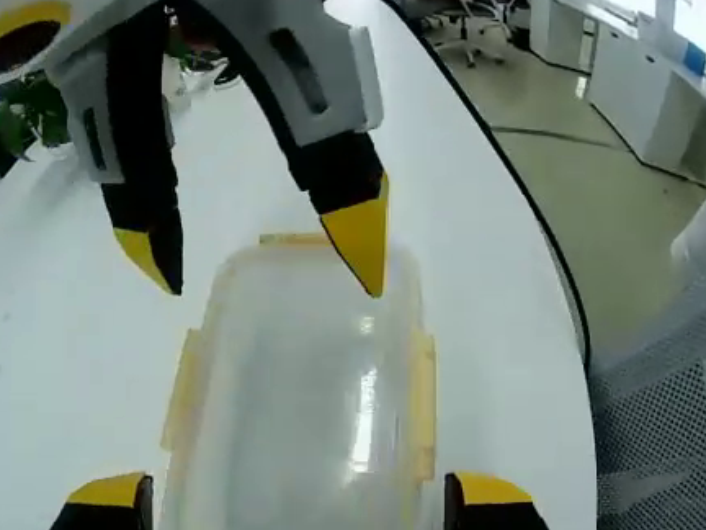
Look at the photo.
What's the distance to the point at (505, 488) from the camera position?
0.083 metres
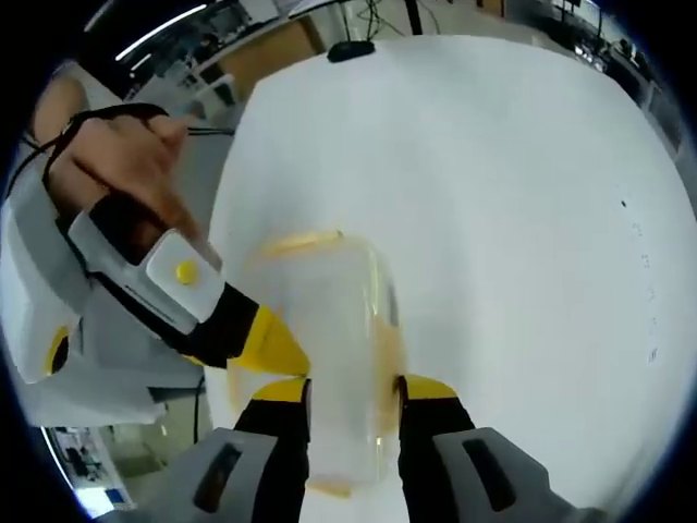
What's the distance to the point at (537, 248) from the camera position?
0.165 metres
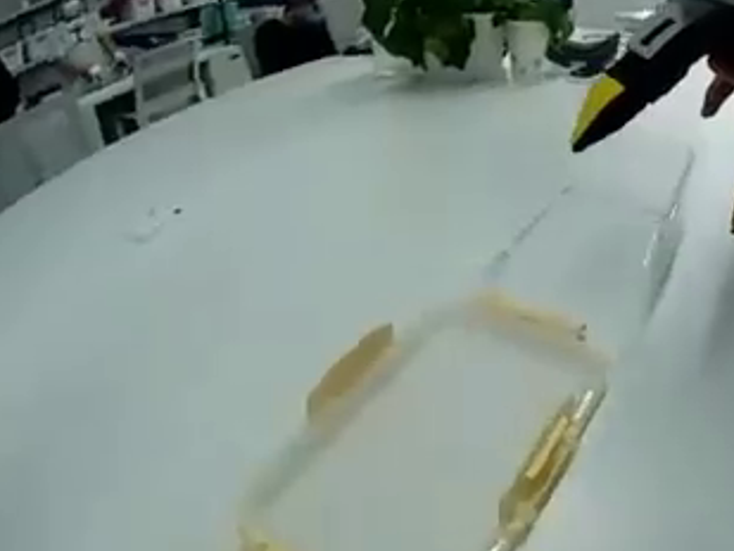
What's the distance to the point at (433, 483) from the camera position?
0.201 metres
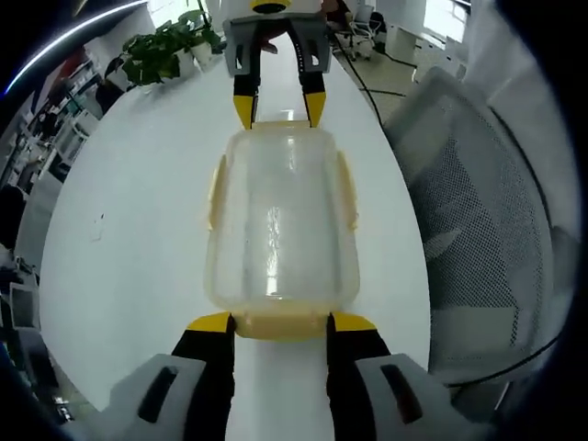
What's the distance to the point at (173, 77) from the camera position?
0.449 metres
